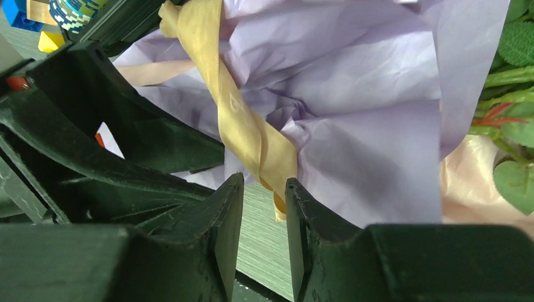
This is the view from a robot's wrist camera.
Q: If a cloth is pulled across the picture starting from the right edge, which gets covered first: the tan ribbon located at (x=266, y=152) or the blue block located at (x=14, y=15)?
1: the tan ribbon 2: the blue block
A: 1: the tan ribbon
Q: Would denying that the blue block located at (x=14, y=15) is to the right of the tan ribbon located at (x=266, y=152) be a mistake?
1: yes 2: no
A: 2: no
Q: When rendering a z-buffer whose values increase with distance from the camera, which has the larger value, the blue block located at (x=14, y=15) or the tan ribbon located at (x=266, y=152)?
1: the tan ribbon 2: the blue block
A: 2: the blue block
